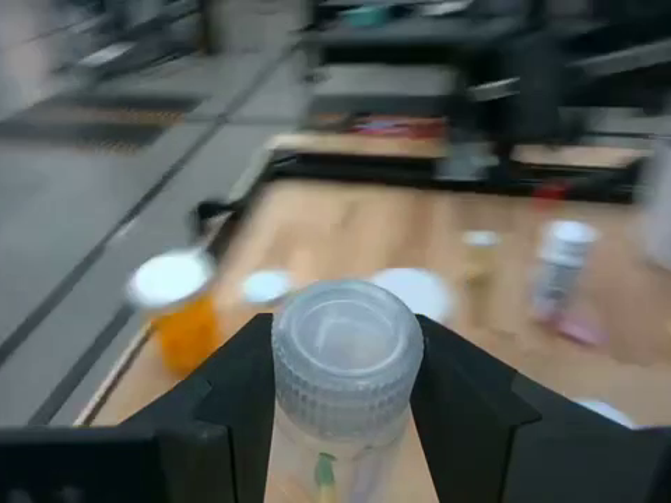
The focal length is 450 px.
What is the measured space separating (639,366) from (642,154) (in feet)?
1.26

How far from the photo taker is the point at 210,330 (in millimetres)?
275

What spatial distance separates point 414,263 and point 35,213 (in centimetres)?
232.2

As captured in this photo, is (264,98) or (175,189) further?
(264,98)

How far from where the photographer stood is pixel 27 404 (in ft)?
4.49

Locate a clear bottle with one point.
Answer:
(345, 366)

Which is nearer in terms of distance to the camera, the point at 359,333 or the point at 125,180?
the point at 359,333

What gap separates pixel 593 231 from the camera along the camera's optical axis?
60.5 cm

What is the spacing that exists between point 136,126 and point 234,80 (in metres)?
0.93

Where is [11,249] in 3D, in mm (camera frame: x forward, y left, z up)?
(1977, 1502, 10)

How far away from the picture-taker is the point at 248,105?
121.97 inches

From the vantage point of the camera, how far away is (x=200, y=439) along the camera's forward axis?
5.0 centimetres

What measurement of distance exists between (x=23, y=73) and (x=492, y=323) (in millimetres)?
4762

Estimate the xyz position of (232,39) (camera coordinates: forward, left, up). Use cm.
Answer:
(430.7, 99.6, 204.5)

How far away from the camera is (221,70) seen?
3.68 meters

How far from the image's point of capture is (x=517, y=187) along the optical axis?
0.67 m

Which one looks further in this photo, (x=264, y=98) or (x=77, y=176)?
(x=264, y=98)

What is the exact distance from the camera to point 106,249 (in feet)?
6.40
